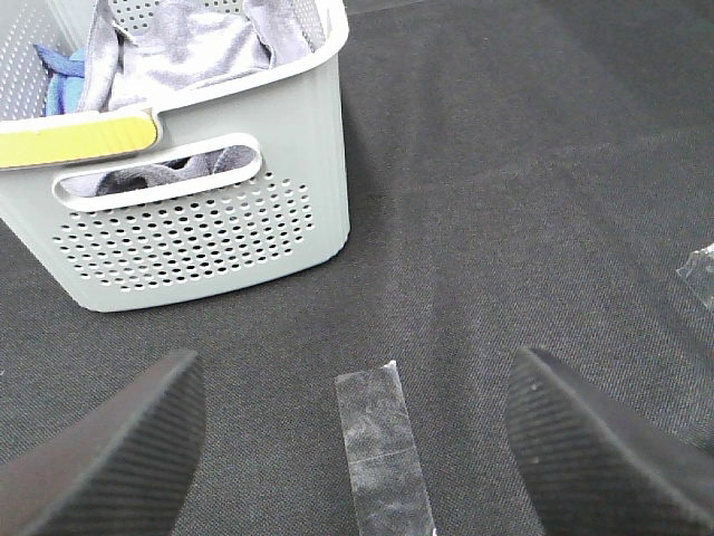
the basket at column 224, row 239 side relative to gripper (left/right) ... Left.
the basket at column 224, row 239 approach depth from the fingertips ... 266 mm.
